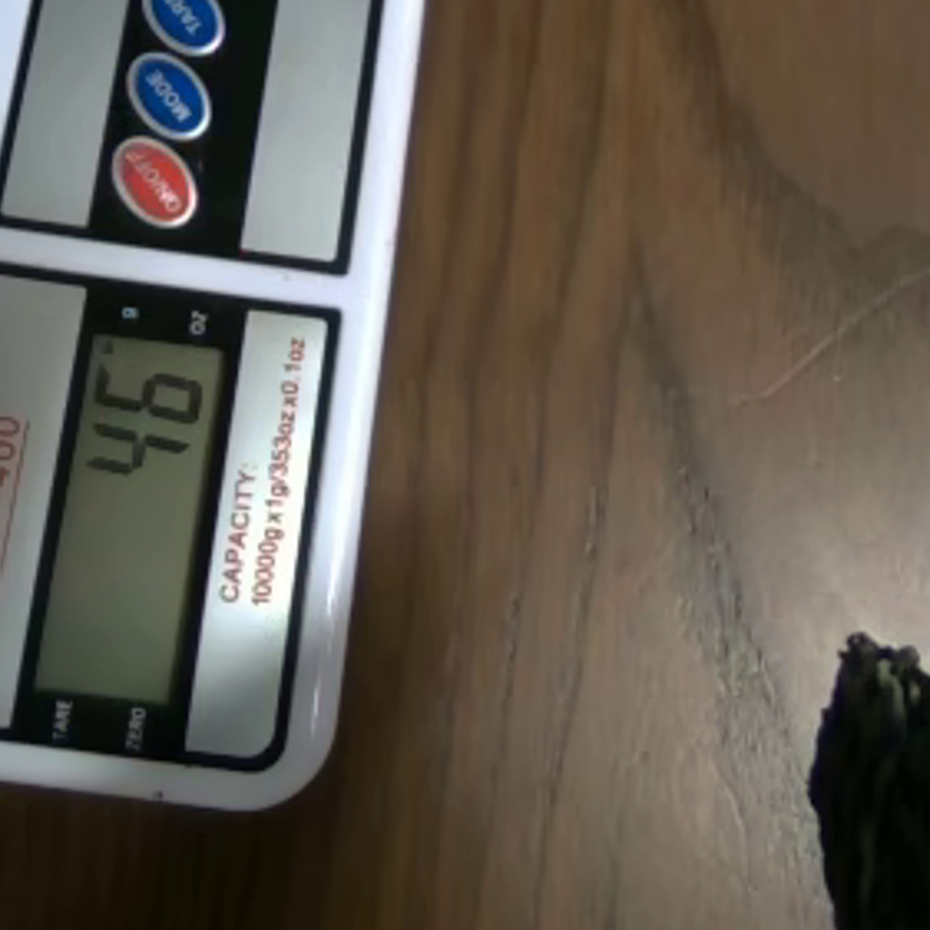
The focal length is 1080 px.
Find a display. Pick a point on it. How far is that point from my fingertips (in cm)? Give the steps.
Where the fingertips would meet: pixel (315, 722), depth ≈ 9.5 cm
Display: pixel (143, 425), depth ≈ 16.0 cm
Forward = object depth - fingertip depth = 16.0 - 9.5 = 6.5 cm
Right of the fingertips ≈ -2.6 cm
Down from the fingertips ≈ -2.1 cm
Total distance = √(forward² + right² + down²) = √(6.5² + (-2.6)² + (-2.1)²) = 7.3 cm
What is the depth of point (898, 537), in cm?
16.7
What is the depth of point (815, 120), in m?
0.182
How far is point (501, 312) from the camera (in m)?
0.179
